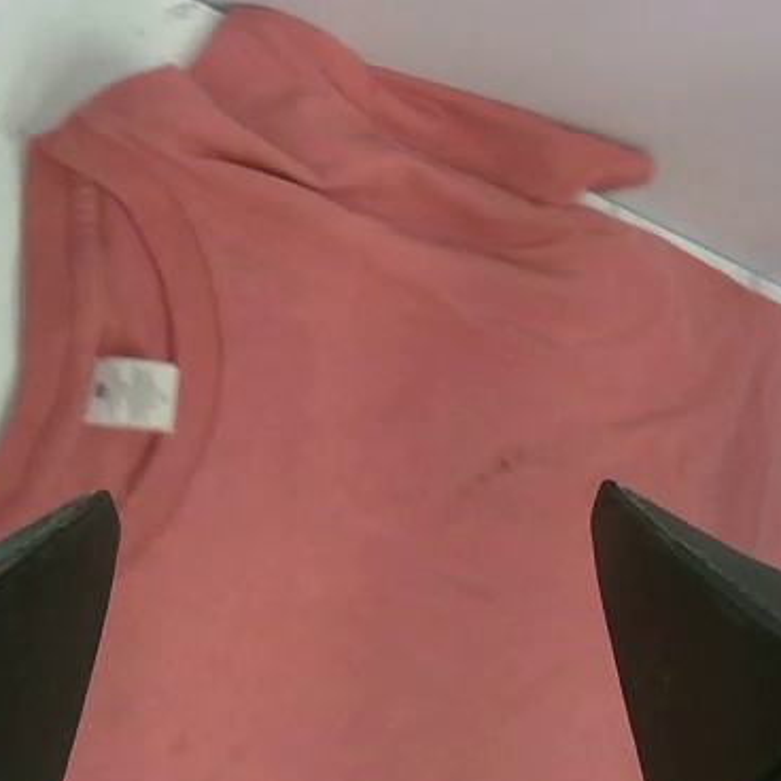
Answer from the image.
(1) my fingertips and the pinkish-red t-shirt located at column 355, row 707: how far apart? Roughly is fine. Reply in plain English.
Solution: About 11 inches.
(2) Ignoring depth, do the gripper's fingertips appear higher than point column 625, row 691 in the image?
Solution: Yes.
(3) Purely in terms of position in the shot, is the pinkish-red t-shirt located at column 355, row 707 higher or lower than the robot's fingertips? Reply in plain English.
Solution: The pinkish-red t-shirt located at column 355, row 707 is lower in the shot.
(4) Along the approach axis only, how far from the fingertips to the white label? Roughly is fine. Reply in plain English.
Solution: Something like 5 inches.
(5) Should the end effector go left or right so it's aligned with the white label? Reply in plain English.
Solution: I'm going with left.
